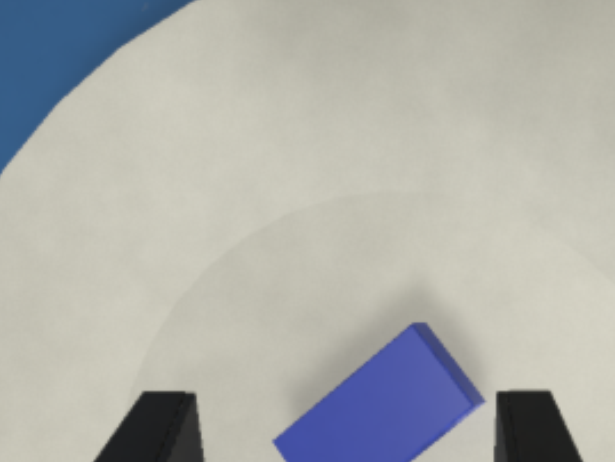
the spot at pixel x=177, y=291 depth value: 9 in
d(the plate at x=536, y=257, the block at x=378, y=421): 2 in
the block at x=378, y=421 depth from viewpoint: 8 in
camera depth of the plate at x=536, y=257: 8 in
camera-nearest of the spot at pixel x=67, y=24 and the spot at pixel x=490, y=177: the spot at pixel x=490, y=177
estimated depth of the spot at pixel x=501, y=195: 8 in
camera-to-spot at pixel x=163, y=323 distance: 9 in
